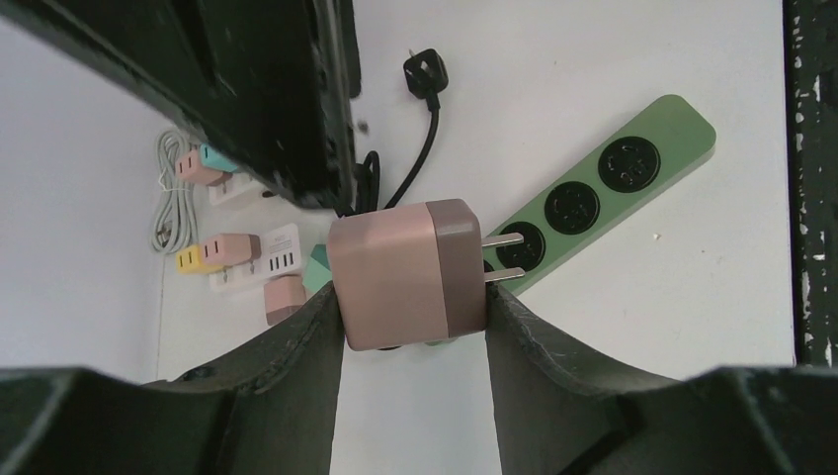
Suppose the image is rotated 180 degrees. Which of the black plug or the white power strip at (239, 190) would end up nearer the bottom edge?
the black plug

In a swap of the white power strip and the black plug, is the white power strip's trip across the image toward the right or left?
right

Sweeping a sheet leftward across the whole view, which ends up covered last: the white power strip or the black plug?
the white power strip

